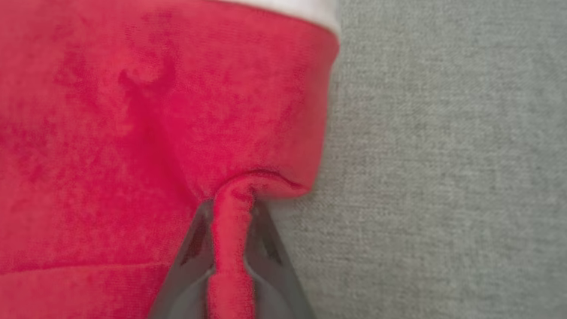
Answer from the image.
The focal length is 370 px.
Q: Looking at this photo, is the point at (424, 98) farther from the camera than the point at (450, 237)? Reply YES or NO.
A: YES.
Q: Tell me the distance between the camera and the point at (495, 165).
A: 4.2 inches.
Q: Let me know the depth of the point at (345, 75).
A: 5.2 inches.
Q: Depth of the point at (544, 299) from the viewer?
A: 3.4 inches.
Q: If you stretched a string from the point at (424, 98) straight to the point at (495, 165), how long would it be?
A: 1.2 inches.
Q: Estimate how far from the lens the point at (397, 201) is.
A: 4.1 inches.
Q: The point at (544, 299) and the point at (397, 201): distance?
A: 1.6 inches.
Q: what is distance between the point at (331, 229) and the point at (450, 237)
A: 1.2 inches.
